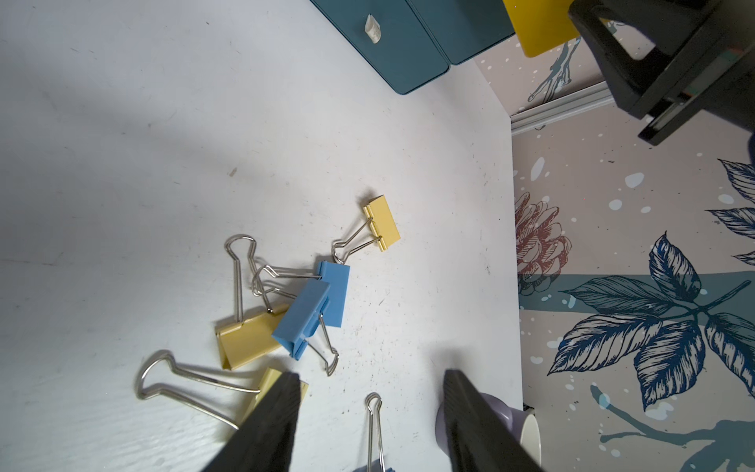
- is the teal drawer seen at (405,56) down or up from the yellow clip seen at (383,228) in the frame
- Up.
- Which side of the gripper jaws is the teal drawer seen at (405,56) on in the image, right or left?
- Right.
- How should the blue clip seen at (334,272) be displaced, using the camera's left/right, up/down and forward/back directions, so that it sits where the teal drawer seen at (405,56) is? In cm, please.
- Right: 7.1 centimeters, up: 22.0 centimeters and forward: 6.6 centimeters.
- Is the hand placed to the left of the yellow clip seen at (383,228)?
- Yes.
